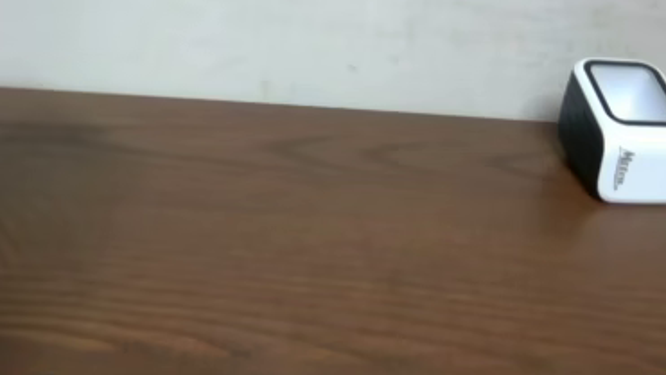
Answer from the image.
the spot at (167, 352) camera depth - 31.7 centimeters
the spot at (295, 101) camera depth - 60.4 centimeters
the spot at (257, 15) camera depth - 55.9 centimeters
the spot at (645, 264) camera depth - 41.1 centimeters
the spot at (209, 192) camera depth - 45.7 centimeters
